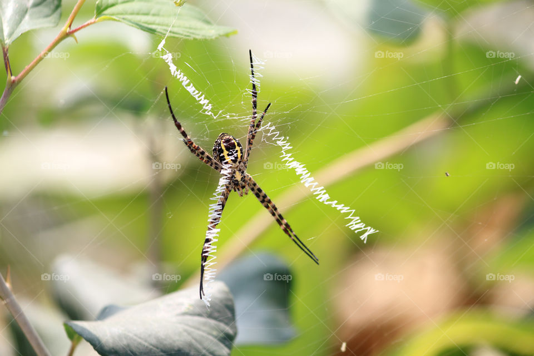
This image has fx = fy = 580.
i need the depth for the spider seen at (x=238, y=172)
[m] The camera is 0.132 m from the spider seen at (x=238, y=172).
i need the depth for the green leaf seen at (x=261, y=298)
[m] The camera is 0.141 m from the green leaf seen at (x=261, y=298).
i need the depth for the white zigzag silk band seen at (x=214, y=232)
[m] The camera is 0.135 m from the white zigzag silk band seen at (x=214, y=232).
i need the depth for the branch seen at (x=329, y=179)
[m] The camera is 0.150 m from the branch seen at (x=329, y=179).
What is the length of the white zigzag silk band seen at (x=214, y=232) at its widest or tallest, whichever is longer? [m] I'd guess 0.032 m.
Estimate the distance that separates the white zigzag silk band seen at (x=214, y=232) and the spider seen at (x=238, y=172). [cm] About 1.6 cm.
